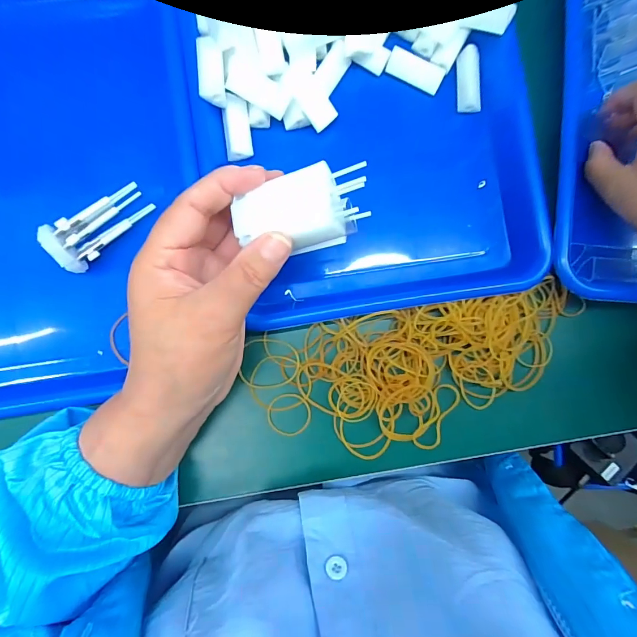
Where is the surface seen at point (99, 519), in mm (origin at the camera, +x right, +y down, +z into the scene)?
(-119, 109, 205)

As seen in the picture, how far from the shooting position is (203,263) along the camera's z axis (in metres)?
0.22

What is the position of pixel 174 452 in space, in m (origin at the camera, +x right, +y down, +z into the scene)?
(-0.088, 0.082, 0.229)

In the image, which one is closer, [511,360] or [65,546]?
[65,546]

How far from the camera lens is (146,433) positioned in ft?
0.67

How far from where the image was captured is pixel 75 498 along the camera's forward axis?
8.06 inches

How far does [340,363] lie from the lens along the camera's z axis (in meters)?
0.29

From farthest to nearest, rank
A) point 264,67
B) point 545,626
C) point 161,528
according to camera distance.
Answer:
1. point 264,67
2. point 161,528
3. point 545,626

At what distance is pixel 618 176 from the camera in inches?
10.48

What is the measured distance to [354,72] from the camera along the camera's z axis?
0.992 ft

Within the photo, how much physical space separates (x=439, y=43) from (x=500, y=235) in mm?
159

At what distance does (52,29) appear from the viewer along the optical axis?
317 millimetres

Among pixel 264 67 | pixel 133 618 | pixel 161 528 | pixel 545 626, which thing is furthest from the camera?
pixel 264 67

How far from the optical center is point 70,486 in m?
0.20

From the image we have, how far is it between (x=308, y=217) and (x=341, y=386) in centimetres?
14.3

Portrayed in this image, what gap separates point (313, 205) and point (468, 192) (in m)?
0.17

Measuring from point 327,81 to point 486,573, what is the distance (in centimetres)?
33.6

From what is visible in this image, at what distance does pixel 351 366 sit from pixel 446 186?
16.7 cm

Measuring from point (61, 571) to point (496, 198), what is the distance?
0.38 m

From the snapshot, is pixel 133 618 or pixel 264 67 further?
pixel 264 67

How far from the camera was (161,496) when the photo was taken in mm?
246

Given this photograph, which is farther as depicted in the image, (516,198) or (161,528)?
(516,198)

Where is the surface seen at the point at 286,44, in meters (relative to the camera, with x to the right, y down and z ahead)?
(-0.024, -0.205, 0.282)
